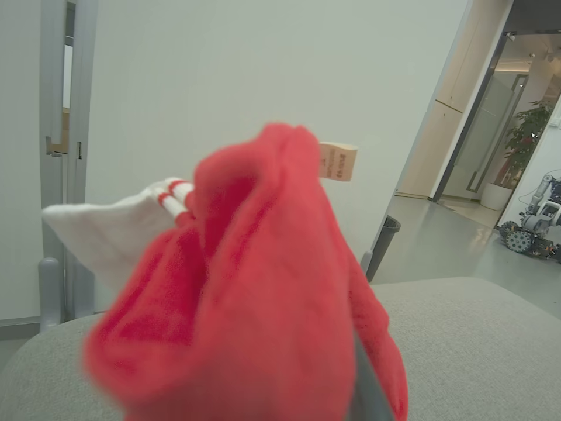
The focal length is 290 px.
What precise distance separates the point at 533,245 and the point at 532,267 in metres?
0.293

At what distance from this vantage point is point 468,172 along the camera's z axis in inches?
160.22

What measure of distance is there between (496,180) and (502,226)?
1537 mm

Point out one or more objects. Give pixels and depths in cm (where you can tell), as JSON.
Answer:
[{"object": "dark bin", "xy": [385, 245]}, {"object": "seat", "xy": [487, 338], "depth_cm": 50.8}]

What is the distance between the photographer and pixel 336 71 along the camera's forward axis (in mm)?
768

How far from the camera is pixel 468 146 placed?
12.534 feet

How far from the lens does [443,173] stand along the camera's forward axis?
3.902 m

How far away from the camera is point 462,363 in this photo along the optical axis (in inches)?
16.81

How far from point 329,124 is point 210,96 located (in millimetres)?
354

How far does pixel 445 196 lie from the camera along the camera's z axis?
13.235 feet

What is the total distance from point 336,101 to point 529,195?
341.1cm

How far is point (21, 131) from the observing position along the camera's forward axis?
0.508 meters

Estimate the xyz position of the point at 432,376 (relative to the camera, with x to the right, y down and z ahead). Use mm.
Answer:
(206, 226, 385)

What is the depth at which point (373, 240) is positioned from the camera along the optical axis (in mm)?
1137

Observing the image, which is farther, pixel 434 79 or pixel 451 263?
pixel 451 263

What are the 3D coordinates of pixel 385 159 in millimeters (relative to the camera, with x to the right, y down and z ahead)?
(363, -175, 993)

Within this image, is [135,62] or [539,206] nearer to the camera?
[135,62]

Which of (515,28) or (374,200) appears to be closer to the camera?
(374,200)
